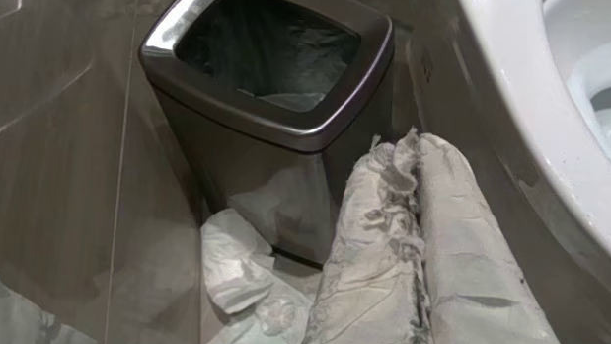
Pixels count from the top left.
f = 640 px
**Question:** Length of the straight line joining point (x=331, y=37) and point (x=120, y=136), in centimetres?
**Answer:** 24 centimetres

**Question:** Length of the straight line joining point (x=545, y=92) and point (x=291, y=32), in centimetres?
**Answer:** 35 centimetres

**Question:** Length of the straight line joining point (x=226, y=301) and point (x=230, y=329), in centimetres?
**Answer:** 4 centimetres

**Question:** Looking at this photo, what's the depth of point (x=291, y=32), in centimetres?
**Answer:** 71 centimetres

**Question:** How much extra distance from the camera does point (x=226, y=301) have compared with point (x=552, y=197), in centimetres?
**Answer:** 36 centimetres

